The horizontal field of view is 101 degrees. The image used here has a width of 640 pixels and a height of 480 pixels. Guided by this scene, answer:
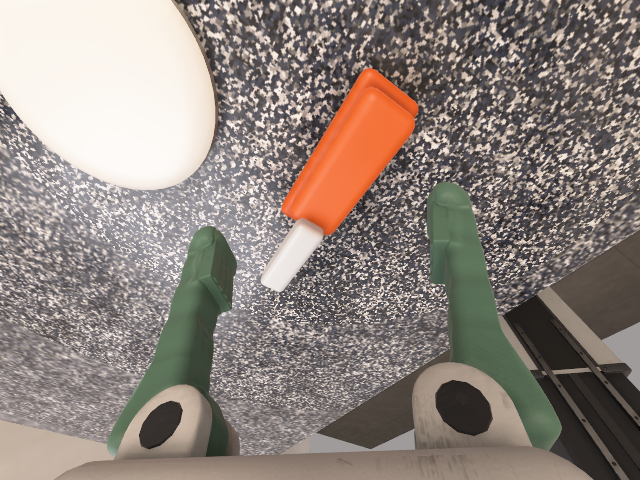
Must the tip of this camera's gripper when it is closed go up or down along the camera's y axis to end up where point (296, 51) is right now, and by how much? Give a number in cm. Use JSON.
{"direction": "up", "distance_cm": 15.6}

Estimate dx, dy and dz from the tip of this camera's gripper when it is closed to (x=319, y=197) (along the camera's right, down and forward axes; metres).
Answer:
(-0.002, -0.033, 0.099)

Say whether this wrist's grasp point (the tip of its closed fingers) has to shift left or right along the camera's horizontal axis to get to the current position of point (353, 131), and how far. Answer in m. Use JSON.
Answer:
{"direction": "right", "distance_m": 0.024}

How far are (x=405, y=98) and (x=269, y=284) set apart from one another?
0.708 feet

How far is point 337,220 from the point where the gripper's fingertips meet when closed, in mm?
115

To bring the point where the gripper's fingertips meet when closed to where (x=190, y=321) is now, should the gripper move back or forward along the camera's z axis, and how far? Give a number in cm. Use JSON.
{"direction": "back", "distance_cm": 4.7}

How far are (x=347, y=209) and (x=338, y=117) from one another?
8.1 centimetres

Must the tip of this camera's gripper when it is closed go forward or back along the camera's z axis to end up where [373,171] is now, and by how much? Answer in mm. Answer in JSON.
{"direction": "forward", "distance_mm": 84}

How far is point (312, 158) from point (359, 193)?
61 mm

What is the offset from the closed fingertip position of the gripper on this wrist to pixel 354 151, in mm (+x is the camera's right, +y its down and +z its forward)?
(26, -66, 76)

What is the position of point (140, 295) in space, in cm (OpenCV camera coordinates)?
(-27.6, 8.5, 40.4)

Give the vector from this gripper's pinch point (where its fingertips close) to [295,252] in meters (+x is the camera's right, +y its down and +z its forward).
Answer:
(-0.025, 0.018, 0.116)

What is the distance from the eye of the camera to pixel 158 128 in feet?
0.816

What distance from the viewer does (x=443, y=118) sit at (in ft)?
0.819

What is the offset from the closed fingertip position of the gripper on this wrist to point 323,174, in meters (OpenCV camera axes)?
(0.001, -0.050, 0.088)

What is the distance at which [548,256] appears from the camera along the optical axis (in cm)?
33.5

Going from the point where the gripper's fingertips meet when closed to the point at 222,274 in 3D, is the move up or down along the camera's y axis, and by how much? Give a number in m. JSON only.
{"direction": "down", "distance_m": 0.021}

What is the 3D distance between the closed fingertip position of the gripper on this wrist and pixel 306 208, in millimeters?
110

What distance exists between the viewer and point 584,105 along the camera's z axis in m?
0.239

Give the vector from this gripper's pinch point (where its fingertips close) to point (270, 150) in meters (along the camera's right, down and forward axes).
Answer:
(-0.053, -0.087, 0.137)
